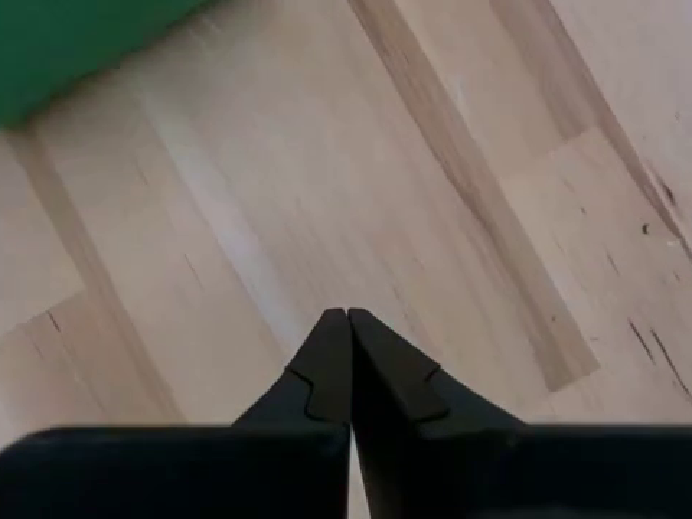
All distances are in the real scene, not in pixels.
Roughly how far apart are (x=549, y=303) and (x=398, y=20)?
4.10 inches

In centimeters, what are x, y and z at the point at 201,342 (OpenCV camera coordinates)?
(-4.7, 2.7, 14.7)

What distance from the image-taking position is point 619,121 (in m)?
0.159

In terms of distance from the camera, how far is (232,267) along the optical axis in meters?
0.148

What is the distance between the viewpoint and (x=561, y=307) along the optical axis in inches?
6.22

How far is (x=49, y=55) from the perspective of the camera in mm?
122

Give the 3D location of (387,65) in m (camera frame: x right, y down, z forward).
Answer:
(0.013, -0.063, 0.152)

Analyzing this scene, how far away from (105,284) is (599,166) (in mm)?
165

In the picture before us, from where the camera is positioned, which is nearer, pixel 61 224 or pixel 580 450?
pixel 580 450

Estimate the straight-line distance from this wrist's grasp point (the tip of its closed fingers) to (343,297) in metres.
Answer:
0.042

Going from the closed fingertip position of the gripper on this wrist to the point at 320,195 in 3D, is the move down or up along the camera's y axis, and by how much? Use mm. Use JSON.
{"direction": "up", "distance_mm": 39}

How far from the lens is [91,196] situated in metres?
0.144

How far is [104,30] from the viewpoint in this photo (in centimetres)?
12.6

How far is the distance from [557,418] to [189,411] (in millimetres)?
120

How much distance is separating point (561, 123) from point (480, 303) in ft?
0.211

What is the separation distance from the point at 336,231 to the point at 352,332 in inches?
2.58

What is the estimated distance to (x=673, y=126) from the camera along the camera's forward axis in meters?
0.161

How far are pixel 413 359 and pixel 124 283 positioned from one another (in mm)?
106

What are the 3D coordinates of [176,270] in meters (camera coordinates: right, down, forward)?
(-0.055, 0.003, 0.146)

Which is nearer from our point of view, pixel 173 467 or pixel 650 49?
pixel 173 467

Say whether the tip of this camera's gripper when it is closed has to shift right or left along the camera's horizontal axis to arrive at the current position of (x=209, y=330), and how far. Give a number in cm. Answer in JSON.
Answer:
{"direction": "left", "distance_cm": 4.5}

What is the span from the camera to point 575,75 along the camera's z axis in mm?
158

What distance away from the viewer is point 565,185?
0.518 ft

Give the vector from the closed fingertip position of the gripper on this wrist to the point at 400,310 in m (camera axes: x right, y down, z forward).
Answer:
(0.017, -0.002, 0.044)

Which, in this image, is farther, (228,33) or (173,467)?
(228,33)
